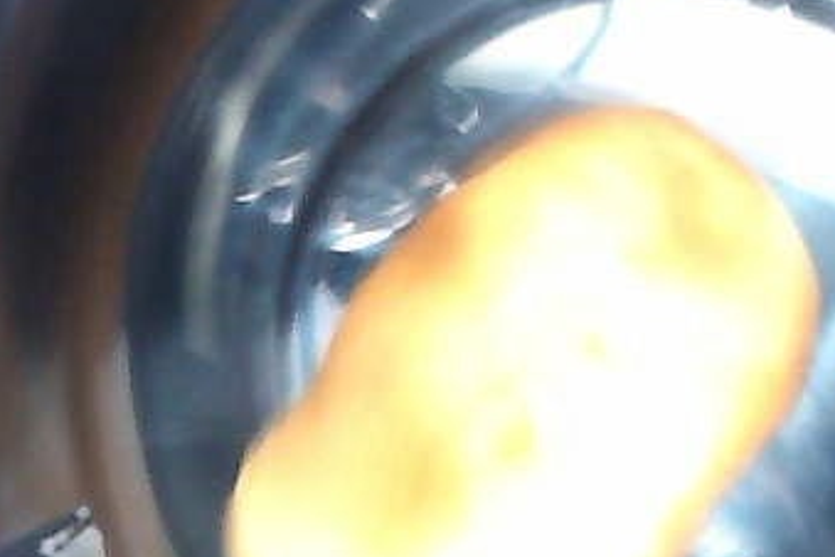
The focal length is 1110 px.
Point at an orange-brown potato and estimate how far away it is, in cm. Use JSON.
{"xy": [525, 410], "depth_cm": 12.8}
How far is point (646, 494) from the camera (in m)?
0.130
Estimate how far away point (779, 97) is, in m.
0.183
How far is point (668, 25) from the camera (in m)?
0.185
